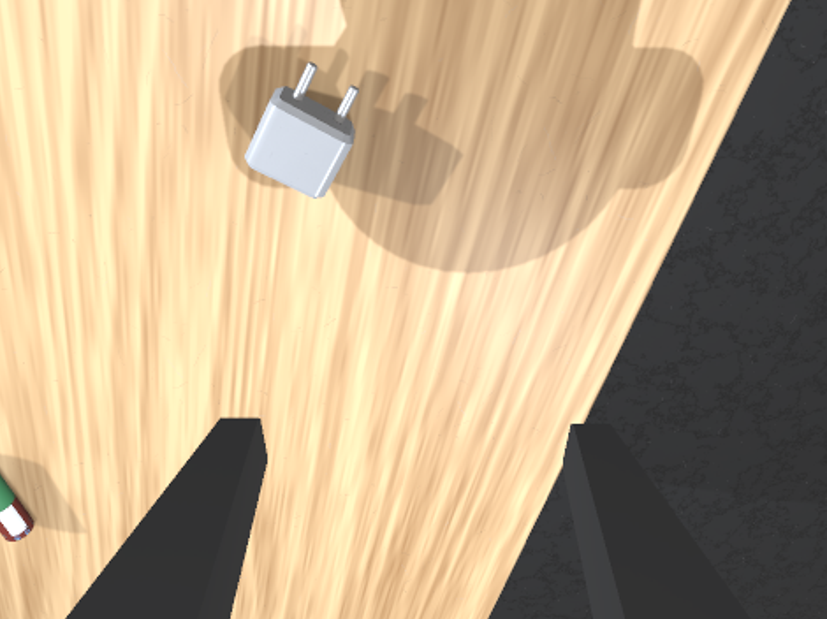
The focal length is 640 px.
**Question:** Can you tell which is nearer the fingertips, the plug at (301, 138) or the surface at (41, 275)?
Options: the plug at (301, 138) | the surface at (41, 275)
**Answer:** the plug at (301, 138)

